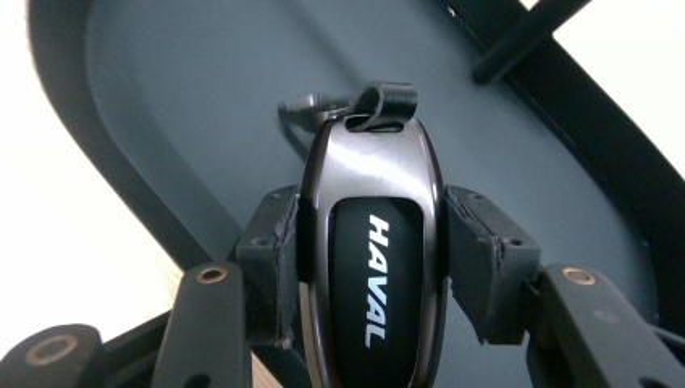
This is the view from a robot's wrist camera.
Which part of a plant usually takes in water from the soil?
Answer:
The roots.
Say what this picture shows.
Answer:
A gripper is holding a dark, shiny HAVAL key fob over a dark tray.
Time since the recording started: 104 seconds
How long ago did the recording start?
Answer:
The recording started 104 seconds ago.
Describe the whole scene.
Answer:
Two dark gripper fingers hold a HAVAL key fob with a metallic rim and a small black strap at its top. Behind it is a dark tray with raised sides, resting on a bright, pale surface.
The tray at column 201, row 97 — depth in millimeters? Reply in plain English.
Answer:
Maybe 150 millimetres.
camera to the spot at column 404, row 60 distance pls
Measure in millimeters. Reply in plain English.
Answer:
Roughly 157 millimetres.
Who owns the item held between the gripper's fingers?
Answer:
The photo can't tell.
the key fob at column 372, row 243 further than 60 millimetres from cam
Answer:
yep
